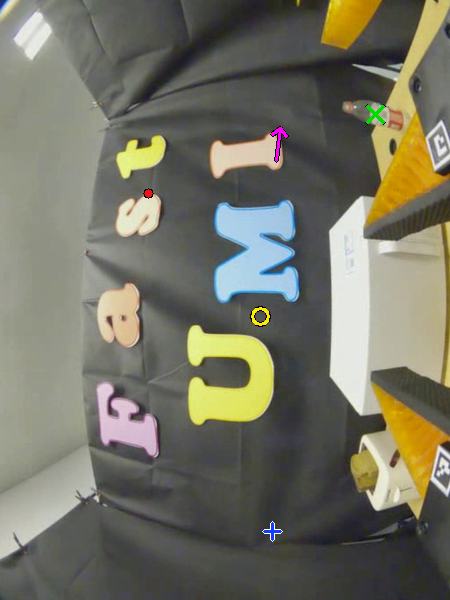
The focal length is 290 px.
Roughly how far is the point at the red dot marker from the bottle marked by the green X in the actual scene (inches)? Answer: 38.5 inches
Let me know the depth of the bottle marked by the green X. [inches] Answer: 20.0 inches
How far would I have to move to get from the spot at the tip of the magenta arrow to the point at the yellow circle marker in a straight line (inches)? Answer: 28.8 inches
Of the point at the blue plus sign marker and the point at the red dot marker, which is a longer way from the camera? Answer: The point at the red dot marker
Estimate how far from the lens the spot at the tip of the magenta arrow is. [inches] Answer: 37.0 inches
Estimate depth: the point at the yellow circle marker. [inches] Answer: 36.3 inches
